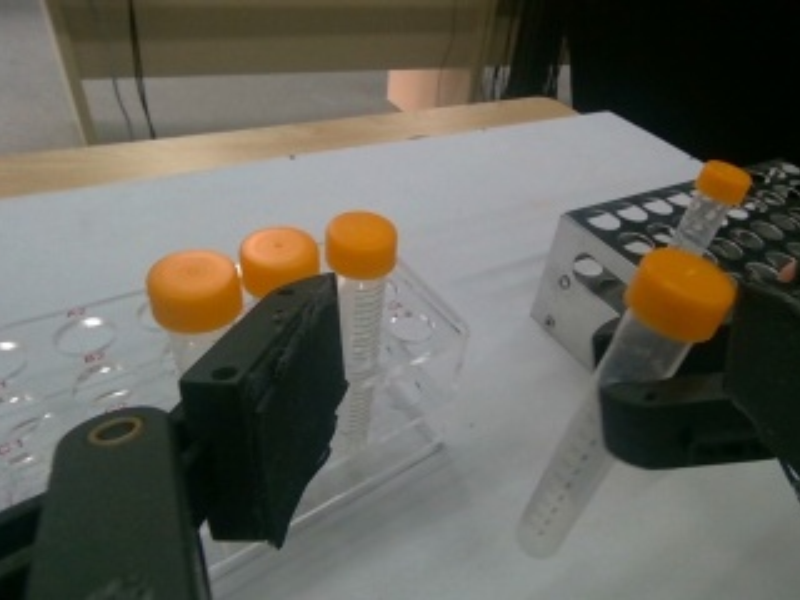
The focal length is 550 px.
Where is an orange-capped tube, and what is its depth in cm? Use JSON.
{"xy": [278, 248], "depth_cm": 14.6}
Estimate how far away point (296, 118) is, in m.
2.055
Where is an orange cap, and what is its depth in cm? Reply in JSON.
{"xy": [191, 281], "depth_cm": 13.0}
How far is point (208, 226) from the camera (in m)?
0.347
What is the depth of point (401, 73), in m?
2.194
